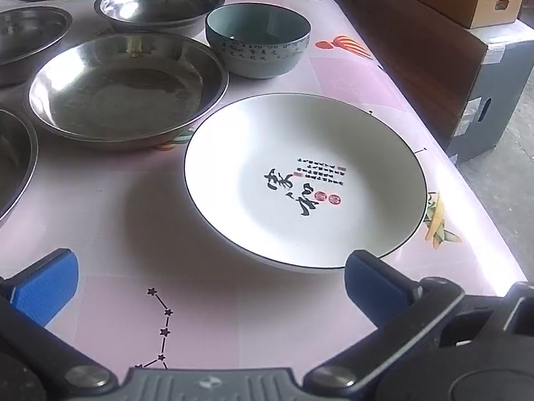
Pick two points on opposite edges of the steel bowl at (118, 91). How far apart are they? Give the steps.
Physical size ~ 19.2 cm
Opposite edges: (25, 98), (227, 85)
Size in the image = sqrt((227 - 25)**2 + (98 - 85)**2) = 202 px
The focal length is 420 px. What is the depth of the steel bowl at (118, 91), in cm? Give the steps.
Depth = focal length * physical size / size in the image = 420 * 19.2 / 202 = 39.9 cm
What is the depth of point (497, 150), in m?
1.147
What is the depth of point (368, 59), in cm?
53.1
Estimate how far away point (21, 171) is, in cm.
31.8
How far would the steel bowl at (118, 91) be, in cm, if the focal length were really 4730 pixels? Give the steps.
Depth = focal length * physical size / size in the image = 4730 * 19.2 / 202 = 449.6 cm
